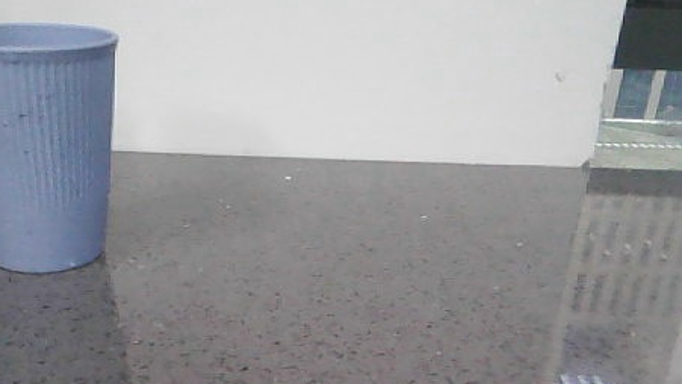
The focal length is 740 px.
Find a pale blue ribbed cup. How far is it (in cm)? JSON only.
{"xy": [26, 142], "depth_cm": 32.6}
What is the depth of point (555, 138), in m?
0.56
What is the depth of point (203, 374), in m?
0.29
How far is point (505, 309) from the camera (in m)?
0.35
